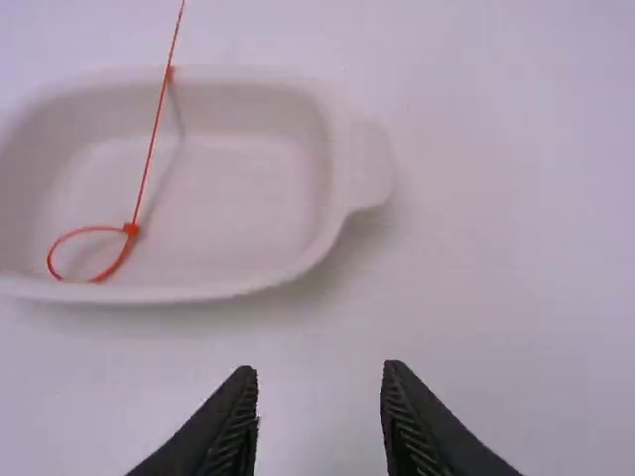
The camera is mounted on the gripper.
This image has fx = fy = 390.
the camera and the point at (354, 411) more than 9 cm apart? -> yes
the camera and the point at (373, 425) more than 8 cm apart? -> yes
the camera and the point at (184, 139) more than 50 cm apart? -> no
the camera and the point at (522, 306) more than 40 cm apart? -> no
the camera and the point at (21, 213) more than 10 cm apart? -> yes
the camera and the point at (481, 130) more than 40 cm apart? -> no
